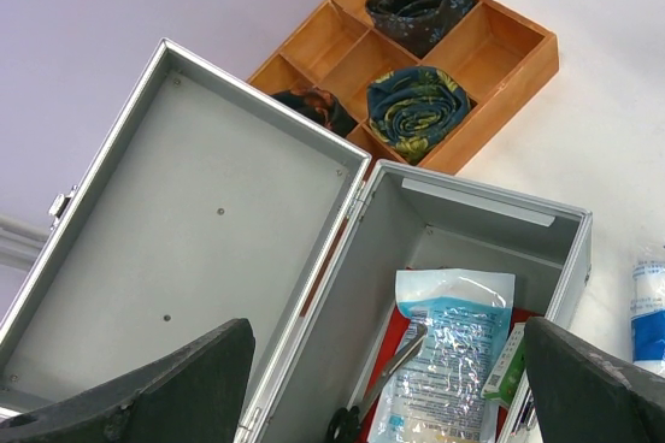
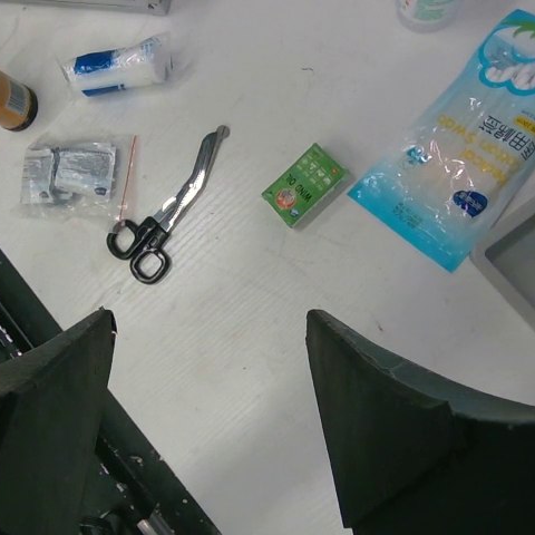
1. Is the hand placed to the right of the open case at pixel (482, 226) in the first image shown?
No.
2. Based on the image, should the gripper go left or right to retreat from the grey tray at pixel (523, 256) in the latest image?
left
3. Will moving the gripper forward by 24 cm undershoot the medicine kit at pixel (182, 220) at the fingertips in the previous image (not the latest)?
No.
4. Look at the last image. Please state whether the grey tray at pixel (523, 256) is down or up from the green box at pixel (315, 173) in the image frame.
down
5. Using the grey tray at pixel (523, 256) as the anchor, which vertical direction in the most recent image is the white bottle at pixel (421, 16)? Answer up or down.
up
